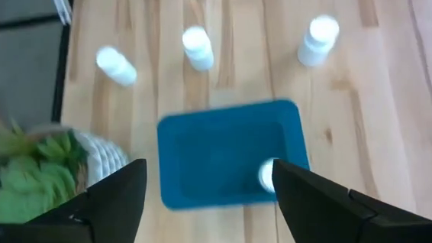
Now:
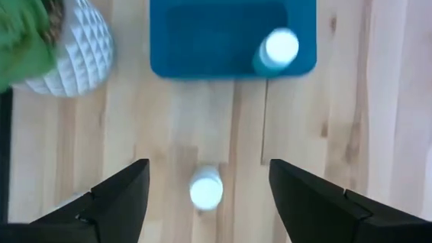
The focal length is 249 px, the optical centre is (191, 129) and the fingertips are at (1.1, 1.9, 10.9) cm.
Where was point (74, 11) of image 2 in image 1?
[94, 157]
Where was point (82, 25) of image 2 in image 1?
[101, 163]
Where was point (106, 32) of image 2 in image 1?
[121, 157]
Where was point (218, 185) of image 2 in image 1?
out of view
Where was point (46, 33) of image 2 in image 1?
[74, 190]
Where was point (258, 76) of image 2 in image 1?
[266, 198]
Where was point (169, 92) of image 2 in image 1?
[182, 223]
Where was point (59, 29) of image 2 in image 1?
[86, 176]
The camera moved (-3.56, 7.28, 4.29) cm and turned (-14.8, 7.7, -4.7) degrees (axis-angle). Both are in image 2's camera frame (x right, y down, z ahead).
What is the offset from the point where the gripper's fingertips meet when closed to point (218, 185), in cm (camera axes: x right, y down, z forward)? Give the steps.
In image 1: out of view, so can't triangulate
Depth ≈ 27.7 cm
Right of the camera = (x - centre x) × depth / focal length = (218 - 191) × 27.7 / 249 = 3.0 cm
Down from the camera = (y - centre y) × depth / focal length = (185 - 129) × 27.7 / 249 = 6.2 cm
From the fingertips = (right, down, depth) - fingertips = (3.0, 6.2, 27.7) - (1.1, 1.9, 10.9) = (1.9, 4.3, 16.8) cm
Would the fingertips close on that exact spot? no
